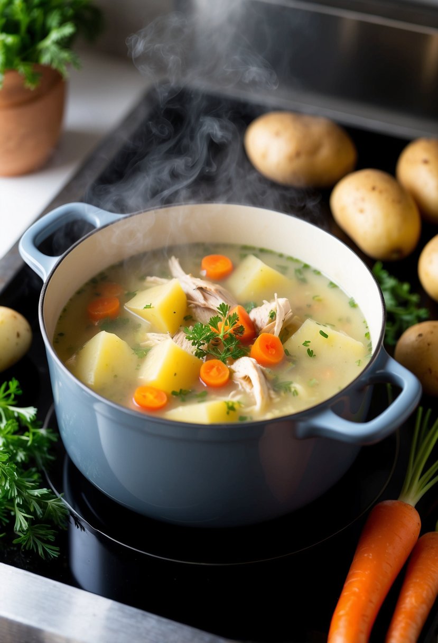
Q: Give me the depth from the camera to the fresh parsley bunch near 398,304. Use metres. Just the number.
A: 0.838
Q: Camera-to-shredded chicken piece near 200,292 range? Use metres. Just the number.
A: 0.727
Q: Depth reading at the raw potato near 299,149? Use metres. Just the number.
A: 0.924
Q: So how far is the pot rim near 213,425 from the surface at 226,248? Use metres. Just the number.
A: 0.241
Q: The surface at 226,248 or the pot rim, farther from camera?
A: surface at 226,248
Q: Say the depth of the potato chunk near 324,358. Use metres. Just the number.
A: 0.697
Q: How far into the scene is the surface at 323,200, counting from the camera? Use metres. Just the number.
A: 0.940
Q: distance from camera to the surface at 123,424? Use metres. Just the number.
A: 0.592
